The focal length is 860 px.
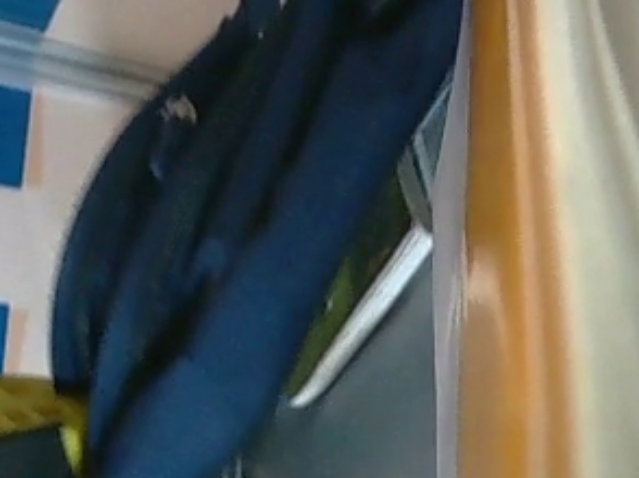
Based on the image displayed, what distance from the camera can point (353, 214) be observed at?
0.291 meters

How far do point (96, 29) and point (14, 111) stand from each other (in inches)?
4.38

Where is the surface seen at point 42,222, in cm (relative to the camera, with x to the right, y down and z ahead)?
(-25.4, -1.4, 84.2)

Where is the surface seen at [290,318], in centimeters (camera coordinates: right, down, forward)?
(-0.9, 2.5, 27.6)

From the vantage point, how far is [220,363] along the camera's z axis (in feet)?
0.881

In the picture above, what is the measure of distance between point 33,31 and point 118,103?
0.101 m

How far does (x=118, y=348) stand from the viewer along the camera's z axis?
0.281 meters

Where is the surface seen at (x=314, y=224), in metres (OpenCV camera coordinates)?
(-0.001, -0.004, 0.284)

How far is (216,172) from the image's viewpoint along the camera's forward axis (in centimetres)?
30.5

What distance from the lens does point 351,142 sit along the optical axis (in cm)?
29.9

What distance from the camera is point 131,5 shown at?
2.589ft

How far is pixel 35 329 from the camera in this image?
81.3cm

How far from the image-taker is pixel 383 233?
351mm

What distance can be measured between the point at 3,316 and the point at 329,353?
0.491 meters

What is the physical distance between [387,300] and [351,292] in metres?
0.018

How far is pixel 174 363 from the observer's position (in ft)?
0.894

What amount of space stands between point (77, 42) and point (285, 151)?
0.616 meters
